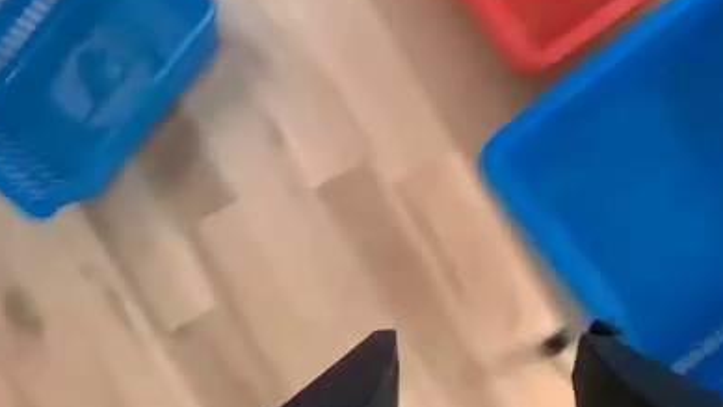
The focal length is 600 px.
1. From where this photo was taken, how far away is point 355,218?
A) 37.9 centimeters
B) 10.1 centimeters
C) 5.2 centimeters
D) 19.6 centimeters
A
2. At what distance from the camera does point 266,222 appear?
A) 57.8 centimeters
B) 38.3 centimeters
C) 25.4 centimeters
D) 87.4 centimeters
B
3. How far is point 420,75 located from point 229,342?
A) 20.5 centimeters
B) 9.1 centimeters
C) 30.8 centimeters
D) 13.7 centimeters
A
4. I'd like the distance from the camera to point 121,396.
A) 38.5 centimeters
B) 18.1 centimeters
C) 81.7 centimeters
A
